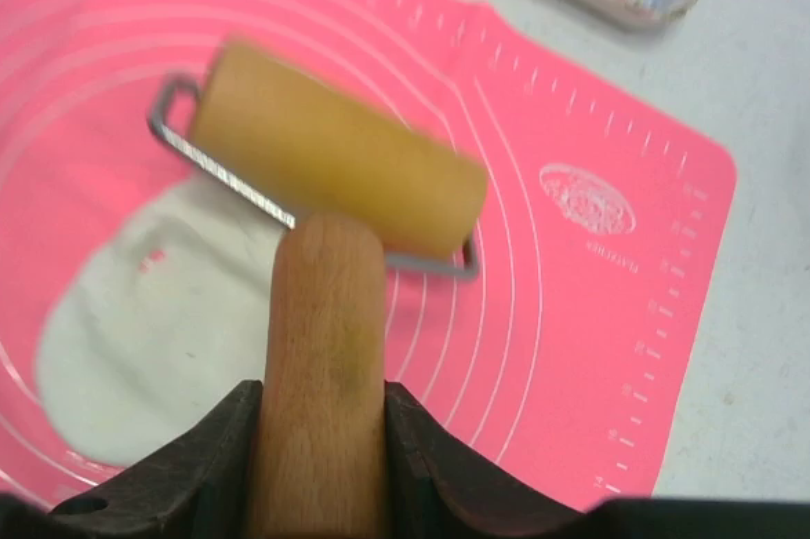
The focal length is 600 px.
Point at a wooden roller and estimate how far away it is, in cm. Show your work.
Location: (331, 157)
Edges: (201, 92), (469, 231)
Size in pixels = sqrt((469 - 201)^2 + (231 - 92)^2) = 302 px
Physical size: about 9.3 cm
Distance = focal length * physical size / size in pixels = 600 * 9.3 / 302 = 18.5 cm
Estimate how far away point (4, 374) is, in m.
0.195
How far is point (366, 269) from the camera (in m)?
0.123
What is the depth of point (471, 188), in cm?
19.2
